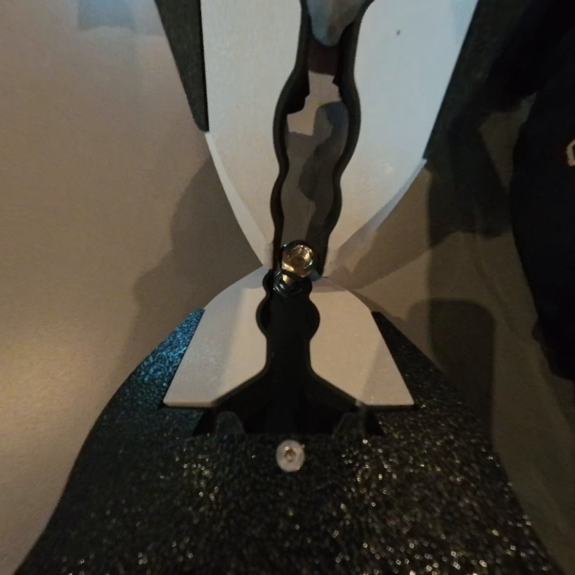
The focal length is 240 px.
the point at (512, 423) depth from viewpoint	144mm
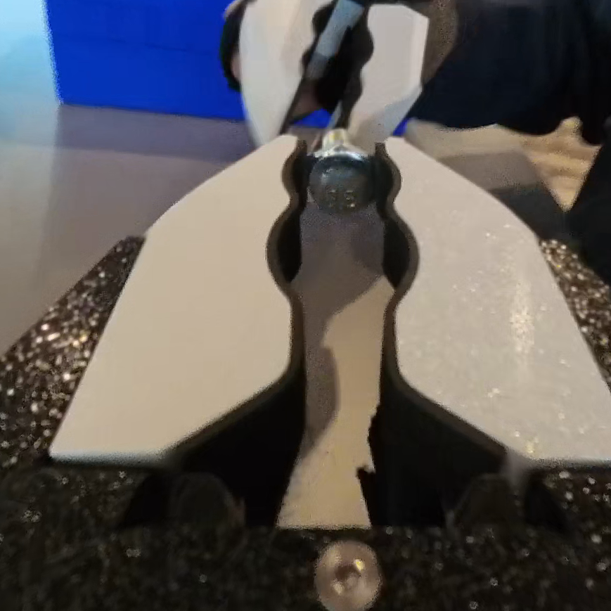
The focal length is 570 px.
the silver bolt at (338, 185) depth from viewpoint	130mm
